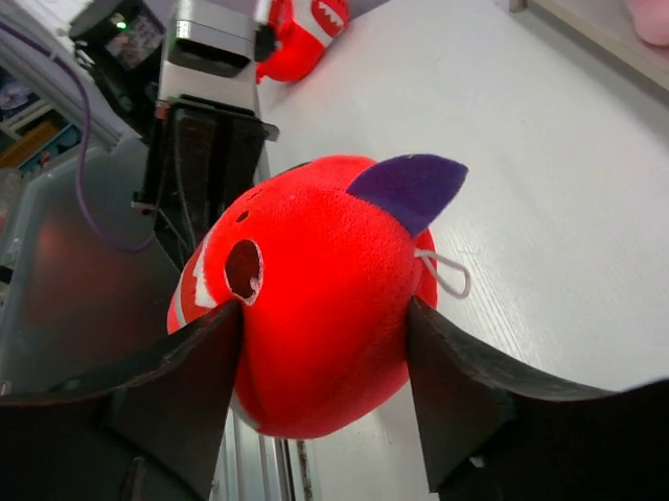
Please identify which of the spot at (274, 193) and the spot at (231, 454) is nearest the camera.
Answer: spot at (274, 193)
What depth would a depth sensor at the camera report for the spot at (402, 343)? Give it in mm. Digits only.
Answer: 138
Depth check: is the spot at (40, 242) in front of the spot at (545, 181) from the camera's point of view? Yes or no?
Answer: No.
